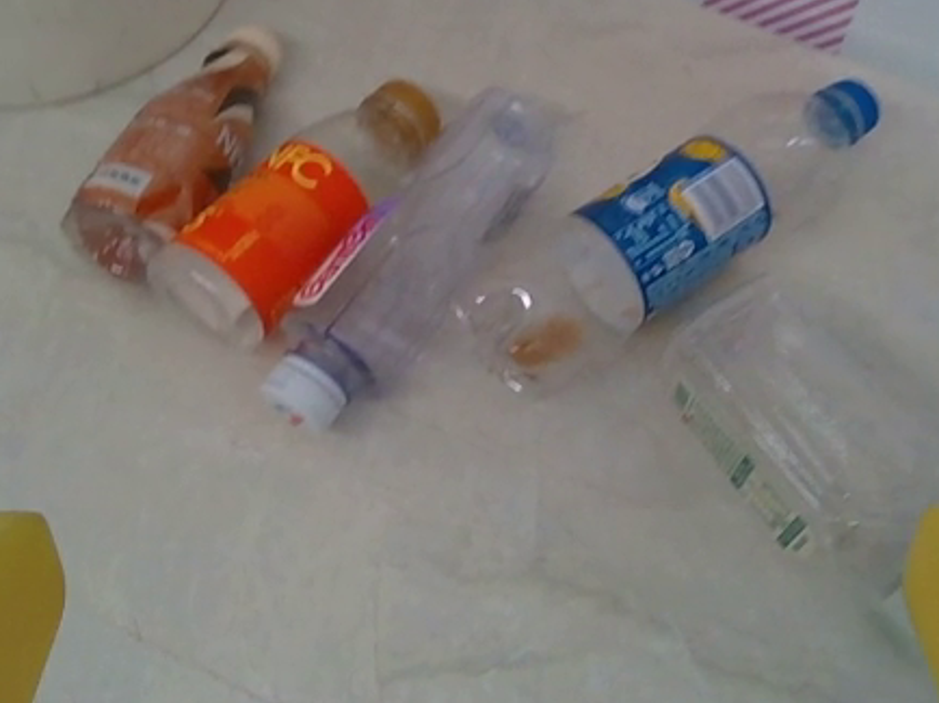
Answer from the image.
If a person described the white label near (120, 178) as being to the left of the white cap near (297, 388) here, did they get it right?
yes

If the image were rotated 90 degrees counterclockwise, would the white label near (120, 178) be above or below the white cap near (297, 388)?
below

